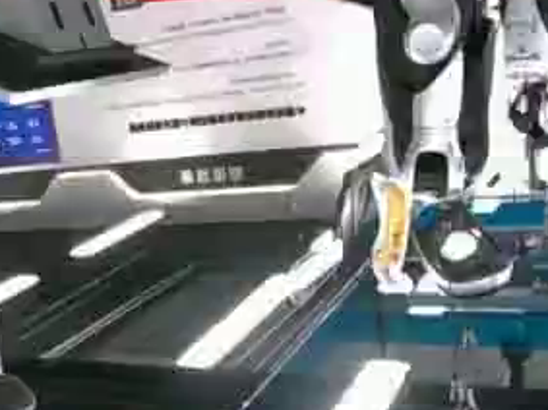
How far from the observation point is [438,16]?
5.768ft

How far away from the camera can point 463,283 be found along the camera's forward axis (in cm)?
217.9

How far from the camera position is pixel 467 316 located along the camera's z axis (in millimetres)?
4321

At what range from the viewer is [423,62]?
1.782m

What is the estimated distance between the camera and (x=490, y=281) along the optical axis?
2.183 m

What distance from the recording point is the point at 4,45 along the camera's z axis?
1.276 metres

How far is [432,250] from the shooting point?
86.35 inches
